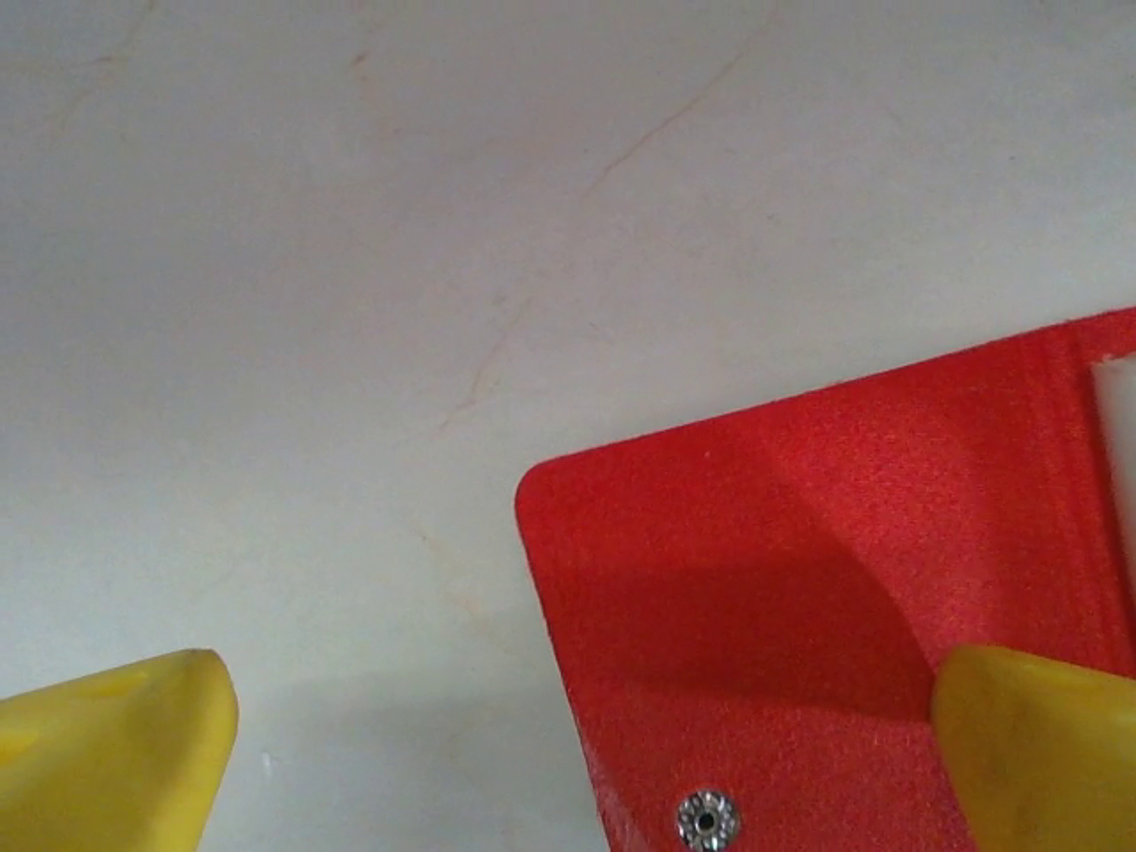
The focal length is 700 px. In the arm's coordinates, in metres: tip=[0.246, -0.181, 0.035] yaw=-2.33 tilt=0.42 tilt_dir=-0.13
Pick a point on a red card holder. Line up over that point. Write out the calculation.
Red card holder: pixel (764, 575)
Spot straight below the gripper: (608, 632)
Gap right in the picture: about 0.023 m
Gap up in the picture: about 0.011 m
Picture right, in the arm's axes = (cos(yaw), sin(yaw)) = (cos(-2.33), sin(-2.33)) = (-0.688, -0.725)
Picture up, in the arm's axes = (-sin(yaw), cos(yaw)) = (0.725, -0.688)
Move = gap right * picture right + gap up * picture up = 0.023 * (-0.688, -0.725) + 0.011 * (0.725, -0.688) = (-0.008, -0.024) m
Goal = tip + move = (0.246, -0.181) + (-0.008, -0.024) = (0.238, -0.205) m
Distance to move = sqrt((-0.008)^2 + (-0.024)^2) = 0.025 m
Lined up before the move (within 0.02 m)? 0.025 >= 0.02, so no
